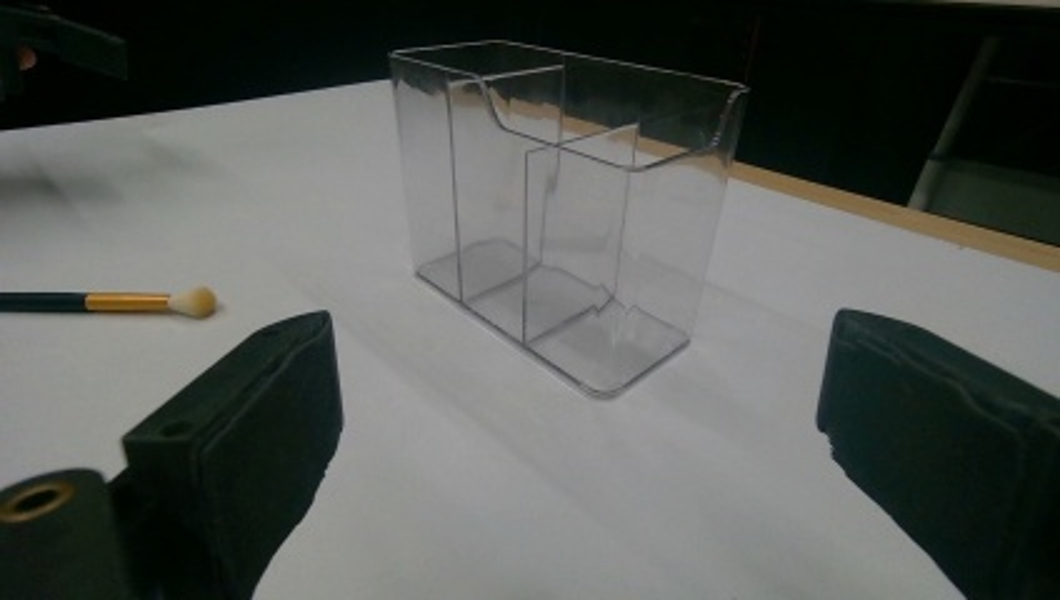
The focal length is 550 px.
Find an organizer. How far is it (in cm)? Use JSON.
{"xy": [593, 231], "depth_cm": 16.6}
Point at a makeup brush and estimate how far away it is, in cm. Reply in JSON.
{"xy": [193, 303], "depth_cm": 22.9}
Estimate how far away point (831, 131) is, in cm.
151.5
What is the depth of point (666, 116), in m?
0.200
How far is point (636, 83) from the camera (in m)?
0.205
